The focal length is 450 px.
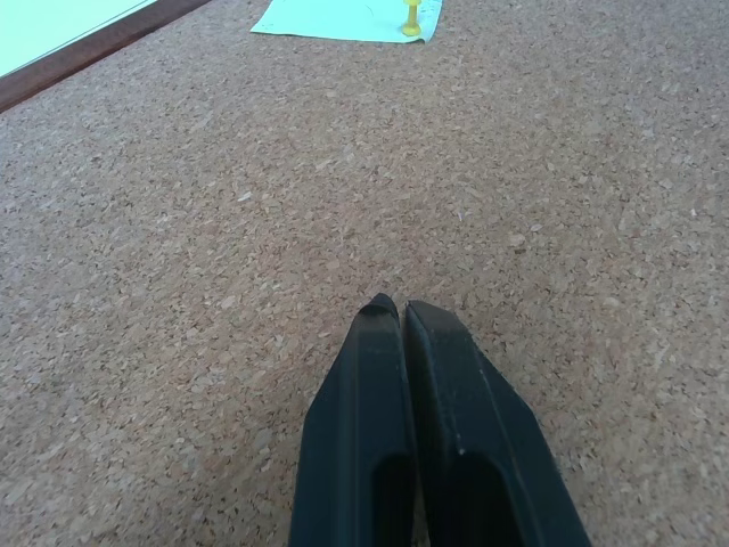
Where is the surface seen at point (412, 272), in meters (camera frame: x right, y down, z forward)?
(0.012, -0.001, 0.116)

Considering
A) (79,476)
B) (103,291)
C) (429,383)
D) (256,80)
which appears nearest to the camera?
(429,383)

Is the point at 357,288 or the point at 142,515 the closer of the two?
the point at 142,515

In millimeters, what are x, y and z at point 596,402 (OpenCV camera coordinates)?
(50, 27, 96)

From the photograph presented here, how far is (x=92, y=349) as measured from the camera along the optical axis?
0.362 feet

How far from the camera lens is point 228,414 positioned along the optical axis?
9.9cm

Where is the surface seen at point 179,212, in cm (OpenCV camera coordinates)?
(-5.6, -2.0, 13.4)

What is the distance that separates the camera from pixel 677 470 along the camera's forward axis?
8.9cm

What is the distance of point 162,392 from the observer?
103 mm

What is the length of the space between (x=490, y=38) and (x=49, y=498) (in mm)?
201

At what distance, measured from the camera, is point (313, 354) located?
0.106 metres

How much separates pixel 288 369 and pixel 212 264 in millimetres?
39

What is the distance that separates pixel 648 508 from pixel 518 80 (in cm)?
13.7

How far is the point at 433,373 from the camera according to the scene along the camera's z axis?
0.235ft

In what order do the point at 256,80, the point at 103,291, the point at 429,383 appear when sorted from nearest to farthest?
the point at 429,383, the point at 103,291, the point at 256,80

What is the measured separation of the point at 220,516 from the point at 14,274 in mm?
93

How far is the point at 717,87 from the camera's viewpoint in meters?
0.150

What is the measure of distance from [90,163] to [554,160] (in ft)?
0.494

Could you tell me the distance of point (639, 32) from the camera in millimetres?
171

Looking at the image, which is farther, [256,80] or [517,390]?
[256,80]

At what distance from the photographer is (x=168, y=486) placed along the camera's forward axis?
0.302ft

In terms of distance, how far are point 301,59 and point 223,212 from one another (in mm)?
81

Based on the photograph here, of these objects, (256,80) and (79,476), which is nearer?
(79,476)
